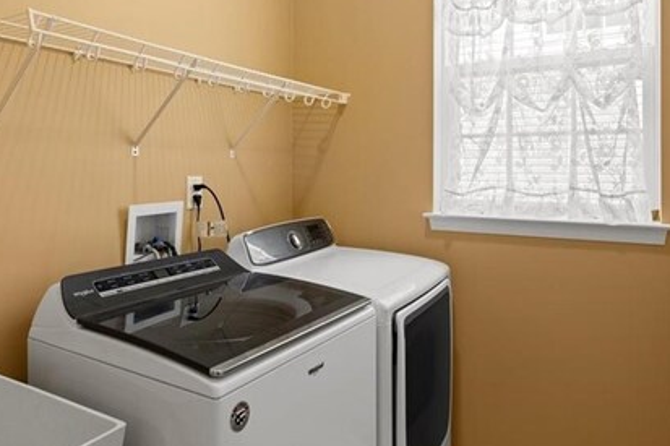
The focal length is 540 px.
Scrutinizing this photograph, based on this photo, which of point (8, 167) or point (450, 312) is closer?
point (8, 167)

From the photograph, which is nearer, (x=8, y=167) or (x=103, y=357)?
(x=103, y=357)

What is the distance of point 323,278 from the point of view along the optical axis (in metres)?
1.83

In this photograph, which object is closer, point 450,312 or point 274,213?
point 450,312

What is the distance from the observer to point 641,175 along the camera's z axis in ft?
6.31

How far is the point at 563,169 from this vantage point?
6.71 feet

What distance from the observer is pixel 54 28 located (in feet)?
5.15

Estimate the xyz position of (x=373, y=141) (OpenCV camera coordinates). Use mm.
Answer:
(175, -363, 2443)

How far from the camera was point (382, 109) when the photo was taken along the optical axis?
2.42 m

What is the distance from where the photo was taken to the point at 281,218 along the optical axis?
2578 millimetres

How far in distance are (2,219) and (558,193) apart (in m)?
1.86

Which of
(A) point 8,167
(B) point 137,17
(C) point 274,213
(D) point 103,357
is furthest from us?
(C) point 274,213

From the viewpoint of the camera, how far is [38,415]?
1.15 metres

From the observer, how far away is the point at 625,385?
6.50 ft

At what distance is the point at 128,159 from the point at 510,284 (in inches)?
59.9

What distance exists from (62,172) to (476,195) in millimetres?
1526

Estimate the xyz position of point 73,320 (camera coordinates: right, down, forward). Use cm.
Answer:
(-64, 24, 129)

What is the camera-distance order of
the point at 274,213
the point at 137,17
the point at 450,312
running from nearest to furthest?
the point at 137,17
the point at 450,312
the point at 274,213

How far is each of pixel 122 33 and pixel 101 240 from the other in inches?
26.4

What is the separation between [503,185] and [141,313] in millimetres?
1469

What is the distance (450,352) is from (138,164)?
1.37 m

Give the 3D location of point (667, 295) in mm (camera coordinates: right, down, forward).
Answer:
(1171, 260, 1894)

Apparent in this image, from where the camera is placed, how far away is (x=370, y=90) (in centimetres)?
244
